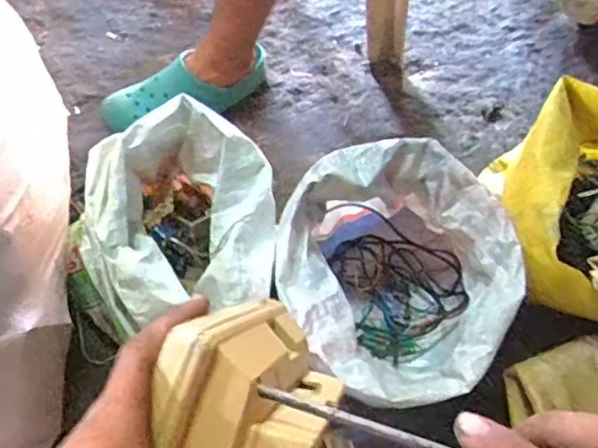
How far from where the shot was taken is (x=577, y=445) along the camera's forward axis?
8.36 inches

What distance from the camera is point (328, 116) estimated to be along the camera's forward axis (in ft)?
3.417

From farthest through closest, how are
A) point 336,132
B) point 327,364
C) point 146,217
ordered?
point 336,132
point 146,217
point 327,364

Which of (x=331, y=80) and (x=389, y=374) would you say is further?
(x=331, y=80)

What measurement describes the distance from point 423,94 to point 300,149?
25.2 centimetres

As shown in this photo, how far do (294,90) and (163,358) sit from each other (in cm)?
89.0

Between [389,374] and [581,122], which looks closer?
[389,374]

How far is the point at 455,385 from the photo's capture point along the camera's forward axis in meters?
0.651

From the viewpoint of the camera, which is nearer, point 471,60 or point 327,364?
point 327,364

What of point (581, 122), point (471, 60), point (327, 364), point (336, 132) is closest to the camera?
point (327, 364)

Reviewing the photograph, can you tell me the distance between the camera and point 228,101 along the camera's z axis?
988 millimetres

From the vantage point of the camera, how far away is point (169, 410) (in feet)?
0.765

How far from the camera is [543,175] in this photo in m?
0.747

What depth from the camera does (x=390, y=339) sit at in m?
0.812

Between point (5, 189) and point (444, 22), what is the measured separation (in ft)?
2.875

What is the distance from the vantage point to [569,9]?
1175 mm

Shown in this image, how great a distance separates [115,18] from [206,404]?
110.5 centimetres

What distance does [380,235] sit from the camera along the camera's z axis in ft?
2.839

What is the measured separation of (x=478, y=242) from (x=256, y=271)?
0.267 metres

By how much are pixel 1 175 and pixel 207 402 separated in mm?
503

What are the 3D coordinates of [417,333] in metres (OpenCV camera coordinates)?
(0.157, 0.145, 0.818)

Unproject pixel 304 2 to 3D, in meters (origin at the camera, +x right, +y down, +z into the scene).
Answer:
(0.010, -0.442, 1.221)

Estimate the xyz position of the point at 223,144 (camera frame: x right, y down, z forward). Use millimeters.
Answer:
(-89, -94, 718)
